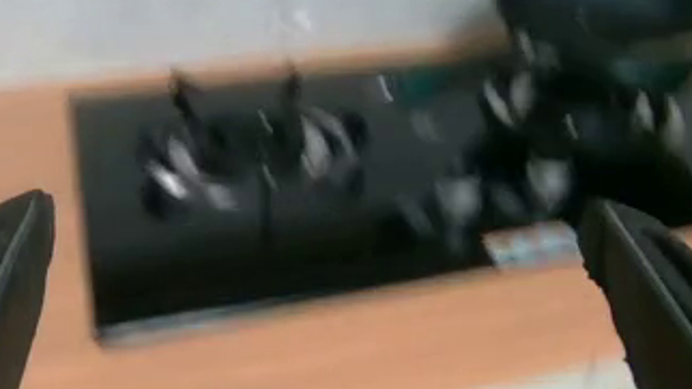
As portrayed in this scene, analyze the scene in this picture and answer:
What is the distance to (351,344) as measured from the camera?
481mm

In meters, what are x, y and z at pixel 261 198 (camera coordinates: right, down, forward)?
(-0.073, 0.004, 0.591)

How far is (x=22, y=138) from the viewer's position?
663 millimetres

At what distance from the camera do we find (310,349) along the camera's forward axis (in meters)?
0.48

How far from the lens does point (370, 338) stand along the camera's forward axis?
0.49m

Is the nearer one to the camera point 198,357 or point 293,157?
point 198,357

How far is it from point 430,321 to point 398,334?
1.06 inches

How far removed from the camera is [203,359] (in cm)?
45.8

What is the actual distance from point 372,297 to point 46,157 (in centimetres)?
34.3

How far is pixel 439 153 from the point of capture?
66.1 centimetres

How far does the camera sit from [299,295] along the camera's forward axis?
0.51m

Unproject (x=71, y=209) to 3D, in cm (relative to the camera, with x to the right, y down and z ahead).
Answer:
(-23.1, 1.2, 56.8)

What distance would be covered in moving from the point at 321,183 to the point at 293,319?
6.03 inches

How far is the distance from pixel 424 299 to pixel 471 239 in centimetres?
7.8

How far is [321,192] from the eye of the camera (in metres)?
0.60

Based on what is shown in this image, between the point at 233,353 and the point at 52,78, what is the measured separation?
1.546 feet

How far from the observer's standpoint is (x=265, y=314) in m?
0.50

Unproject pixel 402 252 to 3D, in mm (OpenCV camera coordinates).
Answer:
(43, 46, 558)

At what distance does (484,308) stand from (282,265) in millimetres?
153
